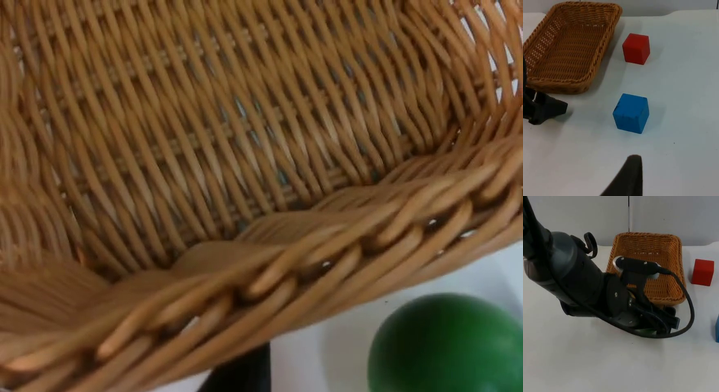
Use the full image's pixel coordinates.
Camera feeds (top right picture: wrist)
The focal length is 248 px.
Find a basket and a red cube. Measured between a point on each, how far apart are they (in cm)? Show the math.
Basket: pixel (605, 49), depth: about 54.9 cm
Red cube: pixel (636, 48), depth: about 55.0 cm
Offset across the image: about 6.9 cm
Depth offset = 55.0 - 54.9 = 0.1 cm
Total distance = sqrt(offset across the image^2 + depth offset^2) = sqrt(6.9^2 + 0.1^2) = 6.9 cm
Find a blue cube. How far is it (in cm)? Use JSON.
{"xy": [631, 113], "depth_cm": 42.8}
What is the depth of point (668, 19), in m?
0.694
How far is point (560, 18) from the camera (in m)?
0.672
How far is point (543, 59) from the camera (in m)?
0.597
